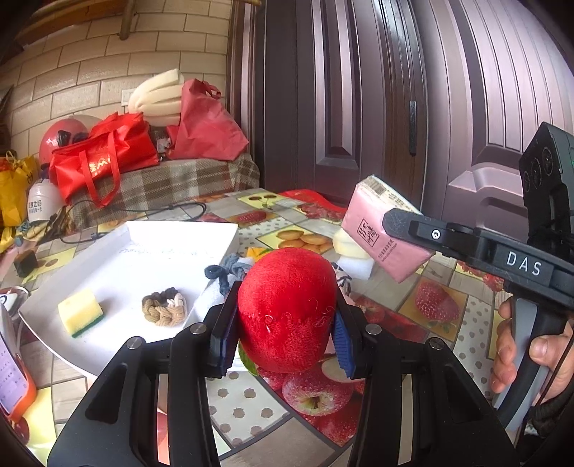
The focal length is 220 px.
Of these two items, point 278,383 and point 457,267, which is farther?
point 457,267

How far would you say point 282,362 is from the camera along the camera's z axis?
82 mm

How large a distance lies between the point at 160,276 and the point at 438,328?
1.187 feet

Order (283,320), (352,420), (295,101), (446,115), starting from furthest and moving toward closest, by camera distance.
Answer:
(295,101) → (446,115) → (352,420) → (283,320)

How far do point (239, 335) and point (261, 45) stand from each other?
3.376ft

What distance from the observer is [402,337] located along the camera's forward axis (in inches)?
7.34

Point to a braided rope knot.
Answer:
(164,306)

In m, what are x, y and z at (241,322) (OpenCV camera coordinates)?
(-0.018, 0.038, 0.090)

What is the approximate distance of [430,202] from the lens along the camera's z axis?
549 millimetres

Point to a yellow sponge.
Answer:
(80,312)

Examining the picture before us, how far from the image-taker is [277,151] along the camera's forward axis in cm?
87.6

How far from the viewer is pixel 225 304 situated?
92 mm

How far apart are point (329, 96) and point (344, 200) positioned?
42.1 centimetres

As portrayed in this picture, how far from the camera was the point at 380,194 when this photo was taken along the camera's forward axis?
0.142m

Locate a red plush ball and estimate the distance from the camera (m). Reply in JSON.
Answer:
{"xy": [287, 309], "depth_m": 0.084}

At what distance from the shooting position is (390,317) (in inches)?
8.48

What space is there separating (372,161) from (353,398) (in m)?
0.695

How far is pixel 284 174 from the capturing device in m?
0.933

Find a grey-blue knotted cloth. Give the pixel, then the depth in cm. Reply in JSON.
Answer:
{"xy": [224, 271], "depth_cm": 18.8}

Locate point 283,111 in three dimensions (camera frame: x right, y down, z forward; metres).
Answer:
(0.000, -0.522, 0.827)

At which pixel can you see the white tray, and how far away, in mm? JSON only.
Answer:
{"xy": [118, 258], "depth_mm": 309}

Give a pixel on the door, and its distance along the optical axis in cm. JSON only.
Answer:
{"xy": [358, 89], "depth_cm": 62.4}

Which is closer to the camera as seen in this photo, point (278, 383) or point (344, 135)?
point (278, 383)
